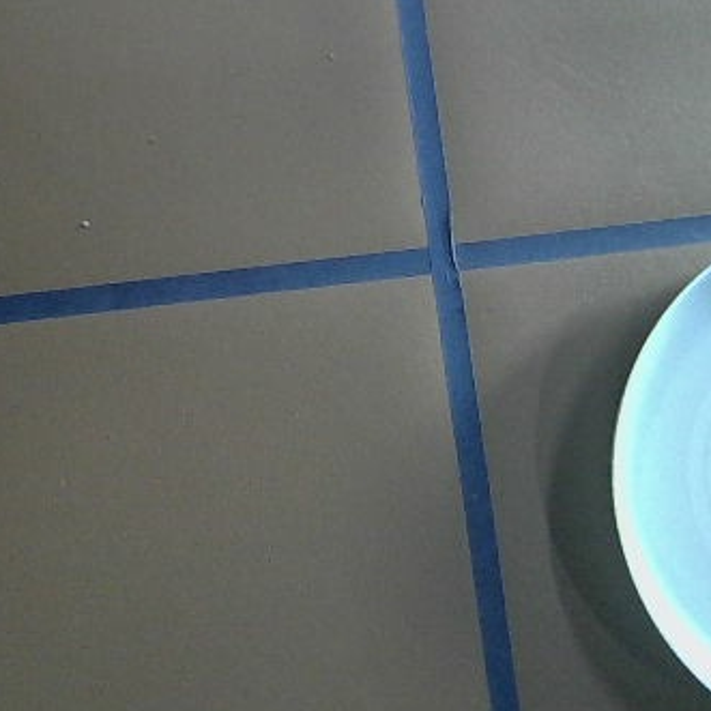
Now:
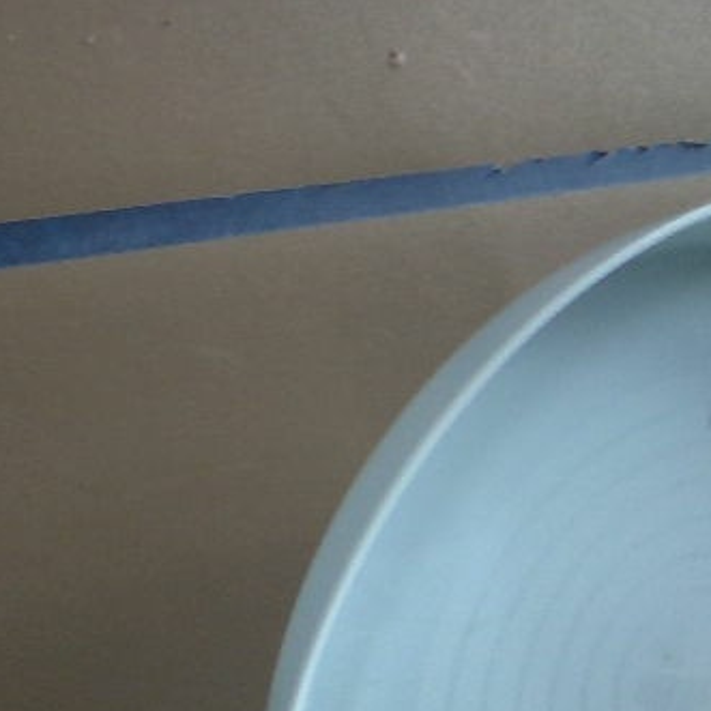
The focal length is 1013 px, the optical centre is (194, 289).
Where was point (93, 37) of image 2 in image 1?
out of view
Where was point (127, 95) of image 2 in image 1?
out of view
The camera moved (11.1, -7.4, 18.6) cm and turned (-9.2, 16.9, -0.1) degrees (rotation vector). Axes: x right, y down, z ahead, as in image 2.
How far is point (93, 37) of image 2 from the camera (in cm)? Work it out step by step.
Same point in image 1: out of view, so can't triangulate
Depth by eye: about 21.4 cm
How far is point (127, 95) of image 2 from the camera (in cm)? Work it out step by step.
Same point in image 1: out of view, so can't triangulate
Depth by eye: about 21.8 cm
